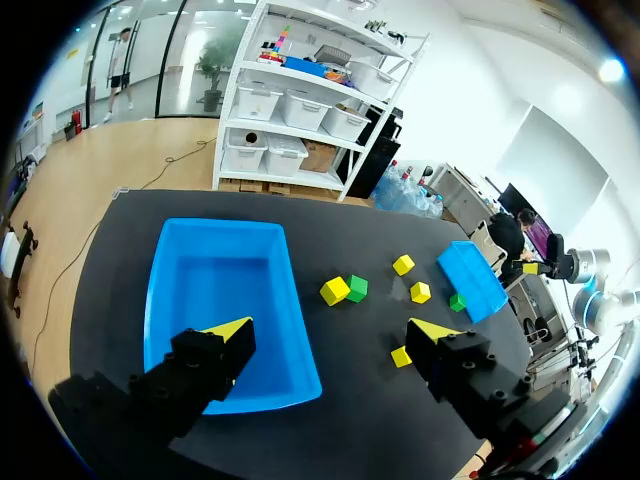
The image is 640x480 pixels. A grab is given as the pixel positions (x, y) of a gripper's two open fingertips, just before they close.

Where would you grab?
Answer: [[449, 294], [461, 314]]

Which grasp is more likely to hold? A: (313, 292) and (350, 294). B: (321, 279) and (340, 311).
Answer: B

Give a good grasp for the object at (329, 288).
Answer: [[319, 279], [344, 310]]

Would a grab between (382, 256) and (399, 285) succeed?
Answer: No

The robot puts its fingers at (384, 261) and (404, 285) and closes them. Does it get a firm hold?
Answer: No

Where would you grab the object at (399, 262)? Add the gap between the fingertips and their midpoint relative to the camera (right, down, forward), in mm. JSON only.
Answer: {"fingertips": [[391, 256], [411, 278]], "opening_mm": 66, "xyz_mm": [157, 50, 443]}

